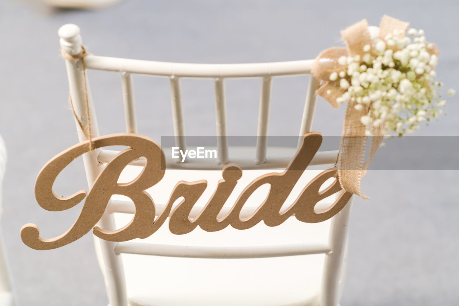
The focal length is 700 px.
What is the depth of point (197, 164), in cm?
113.9
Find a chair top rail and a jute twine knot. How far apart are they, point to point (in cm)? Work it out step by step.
Chair top rail: at (198, 68), depth ≈ 100.2 cm
Jute twine knot: at (88, 114), depth ≈ 107.7 cm
Gap in the image plane ≈ 18.2 cm
Depth gap = 107.7 − 100.2 = 7.5 cm
Total distance = √(gap in the image plane² + depth gap²) = √(18.2² + 7.5²) = 19.7 cm
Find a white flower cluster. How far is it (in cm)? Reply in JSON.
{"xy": [393, 83], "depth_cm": 99.6}
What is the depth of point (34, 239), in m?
1.21
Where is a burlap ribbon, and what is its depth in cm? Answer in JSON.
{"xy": [352, 117], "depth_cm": 105.5}
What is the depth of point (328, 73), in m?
1.01
